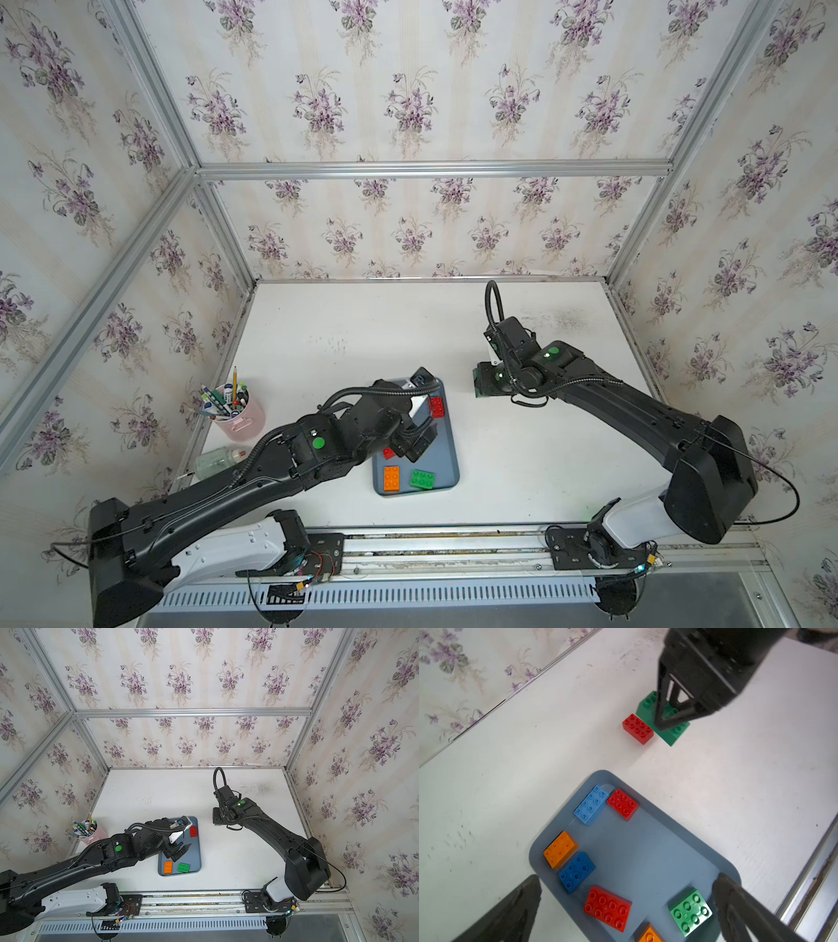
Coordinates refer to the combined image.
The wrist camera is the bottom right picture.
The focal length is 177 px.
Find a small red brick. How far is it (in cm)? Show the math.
Location: (622, 804)
Opposite edges: (611, 794), (634, 813)
Size in pixels = sqrt((634 - 611)^2 + (813 - 794)^2) = 30 px
Physical size: about 5.3 cm
Distance from the camera = focal length * physical size / size in pixels = 177 * 5.3 / 30 = 31.3 cm
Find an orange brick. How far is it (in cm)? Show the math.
Location: (560, 849)
Opposite edges: (551, 842), (568, 857)
Size in pixels = sqrt((568 - 551)^2 + (857 - 842)^2) = 23 px
Physical size: about 3.7 cm
Distance from the camera = focal length * physical size / size in pixels = 177 * 3.7 / 23 = 28.5 cm
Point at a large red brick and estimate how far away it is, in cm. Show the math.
Location: (607, 907)
Opposite edges: (587, 898), (627, 917)
Size in pixels = sqrt((627 - 587)^2 + (917 - 898)^2) = 44 px
Physical size: about 6.4 cm
Distance from the camera = focal length * physical size / size in pixels = 177 * 6.4 / 44 = 25.7 cm
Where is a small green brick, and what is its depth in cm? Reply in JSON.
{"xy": [690, 912], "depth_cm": 23.7}
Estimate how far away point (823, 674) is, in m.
0.38
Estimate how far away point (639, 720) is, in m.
0.37
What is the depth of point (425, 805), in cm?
39.6
